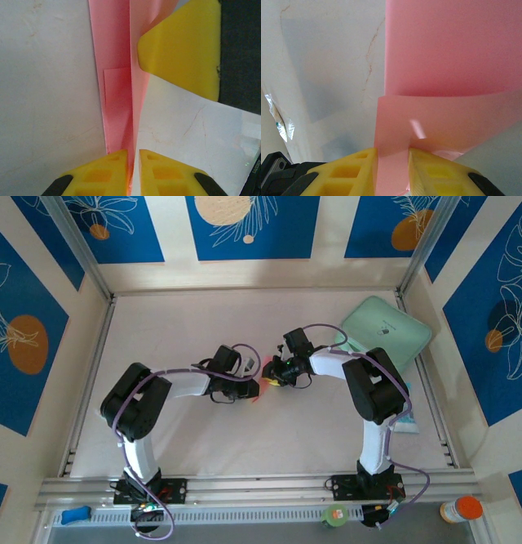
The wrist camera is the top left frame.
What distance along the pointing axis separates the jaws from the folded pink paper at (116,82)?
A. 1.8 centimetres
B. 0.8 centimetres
A.
